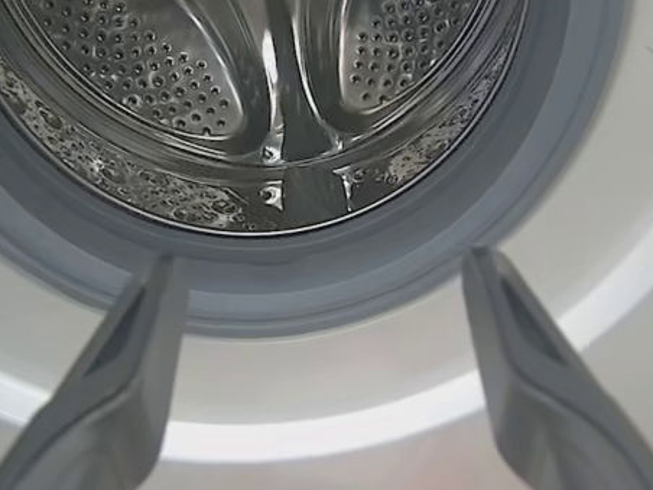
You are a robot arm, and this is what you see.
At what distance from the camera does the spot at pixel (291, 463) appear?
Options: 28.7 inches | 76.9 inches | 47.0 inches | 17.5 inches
17.5 inches
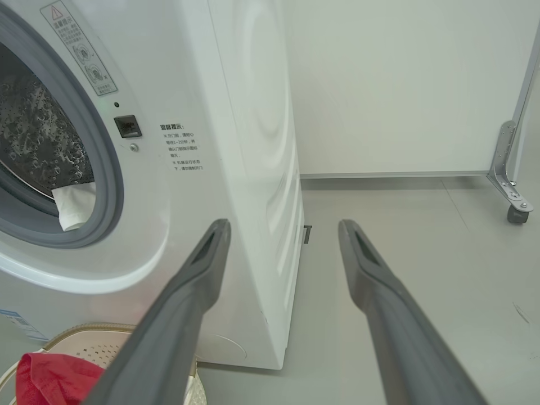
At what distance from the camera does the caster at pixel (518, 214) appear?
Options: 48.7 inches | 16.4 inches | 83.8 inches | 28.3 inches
28.3 inches
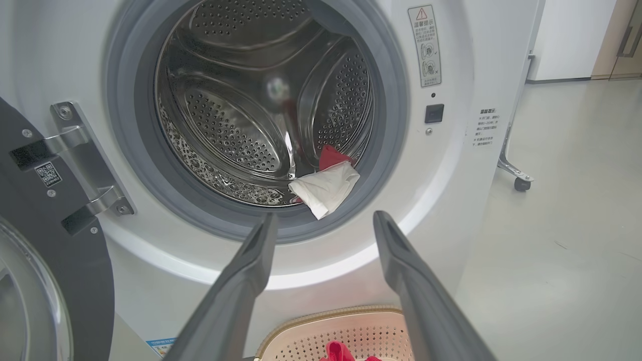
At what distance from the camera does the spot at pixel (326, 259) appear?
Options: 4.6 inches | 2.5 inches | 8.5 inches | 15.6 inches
15.6 inches
